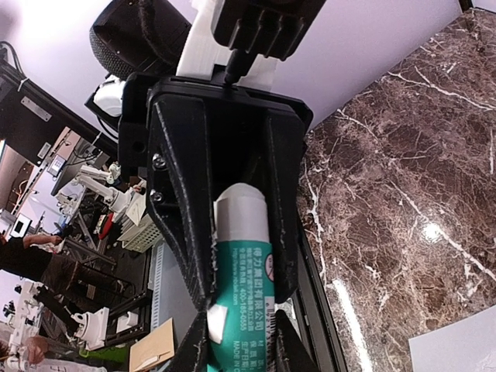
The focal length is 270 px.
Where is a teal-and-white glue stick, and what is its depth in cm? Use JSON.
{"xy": [242, 319], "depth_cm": 7.5}
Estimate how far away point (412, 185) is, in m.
0.365
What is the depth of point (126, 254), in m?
3.031
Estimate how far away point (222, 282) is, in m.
0.081
